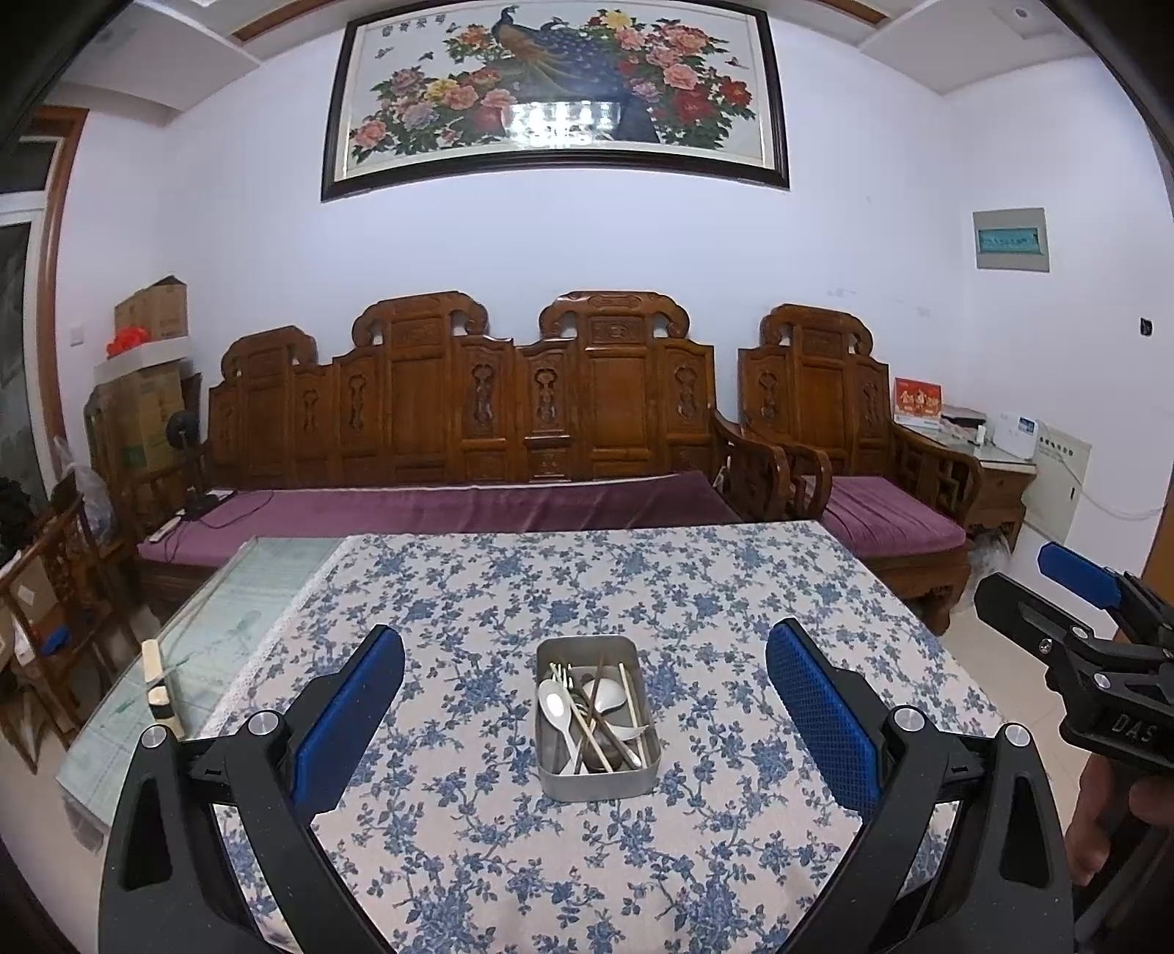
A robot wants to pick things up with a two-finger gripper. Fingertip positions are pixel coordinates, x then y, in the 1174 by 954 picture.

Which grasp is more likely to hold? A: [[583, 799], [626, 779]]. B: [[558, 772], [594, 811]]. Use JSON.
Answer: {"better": "B", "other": "finger_hits_object"}

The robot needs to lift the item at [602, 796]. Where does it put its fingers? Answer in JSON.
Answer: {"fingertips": [[600, 809], [608, 771]]}

